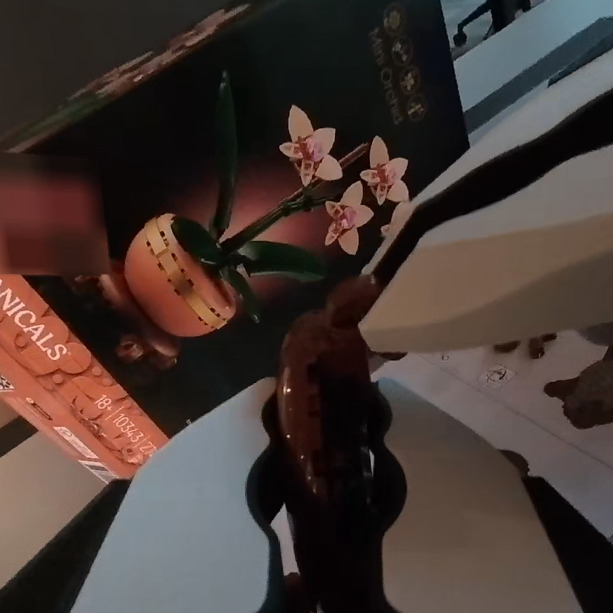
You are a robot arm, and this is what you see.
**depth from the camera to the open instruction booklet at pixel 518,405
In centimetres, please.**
27.2 centimetres

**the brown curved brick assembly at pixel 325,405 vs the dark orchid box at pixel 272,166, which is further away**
the dark orchid box

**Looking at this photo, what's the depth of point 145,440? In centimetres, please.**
29.3 centimetres

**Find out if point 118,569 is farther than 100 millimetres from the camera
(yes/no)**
no

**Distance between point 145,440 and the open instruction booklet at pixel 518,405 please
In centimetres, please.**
20.0 centimetres

